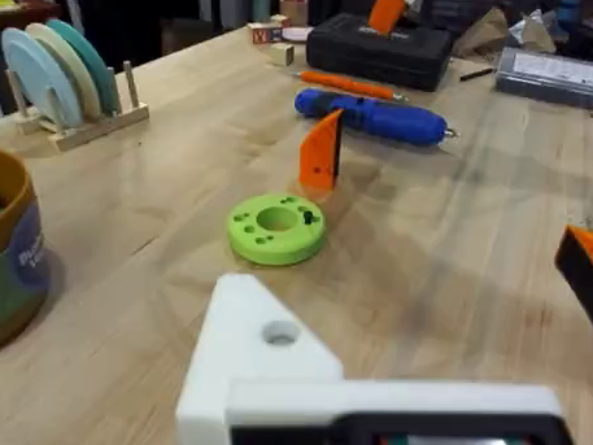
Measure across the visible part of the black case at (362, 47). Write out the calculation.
Actual size ≈ 23.4 cm
Edge pixels: (308, 38), (447, 62)
Size in pixels = sqrt((447 - 308)^2 + (62 - 38)^2) = 141 px
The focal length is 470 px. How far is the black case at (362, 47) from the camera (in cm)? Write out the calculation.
Distance = focal length * actual size / size in pixels = 470 * 23.4 / 141 = 78.0 cm
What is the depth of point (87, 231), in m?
0.426
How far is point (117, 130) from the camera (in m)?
0.583
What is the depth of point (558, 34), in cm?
151.8
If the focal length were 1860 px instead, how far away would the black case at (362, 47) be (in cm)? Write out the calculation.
Distance = focal length * actual size / size in pixels = 1860 * 23.4 / 141 = 308.7 cm
